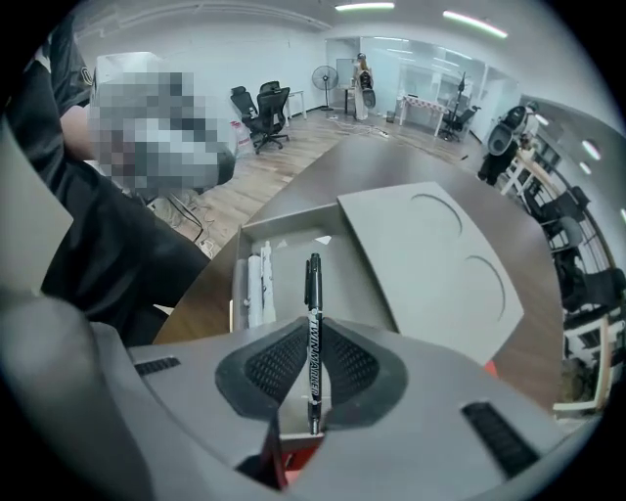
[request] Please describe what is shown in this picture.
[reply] A gripper holds a black marker above an open grey box on a wooden table, in a bright room with office chairs, a standing fan and a seated person whose head is pixelated.
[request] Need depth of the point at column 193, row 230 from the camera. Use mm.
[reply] 1406 mm.
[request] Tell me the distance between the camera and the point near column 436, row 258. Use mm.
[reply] 128 mm.
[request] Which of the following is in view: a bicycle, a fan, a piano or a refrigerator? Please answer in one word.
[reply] Fan
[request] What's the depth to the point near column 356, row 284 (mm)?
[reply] 167 mm.
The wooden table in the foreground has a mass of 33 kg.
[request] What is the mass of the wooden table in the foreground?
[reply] The wooden table has a mass of 33 kg.
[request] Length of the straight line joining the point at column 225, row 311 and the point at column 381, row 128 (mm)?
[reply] 3791 mm.
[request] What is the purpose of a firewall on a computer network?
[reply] Filtering network traffic to block unauthorised access
